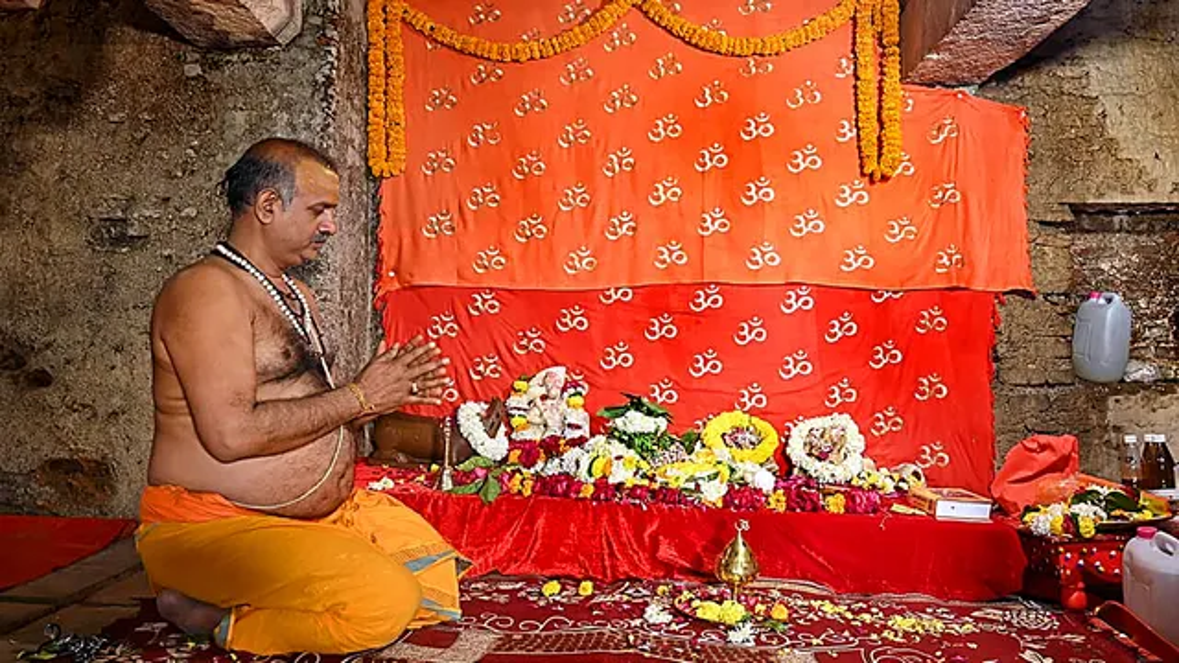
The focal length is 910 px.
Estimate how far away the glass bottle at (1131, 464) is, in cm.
483.2
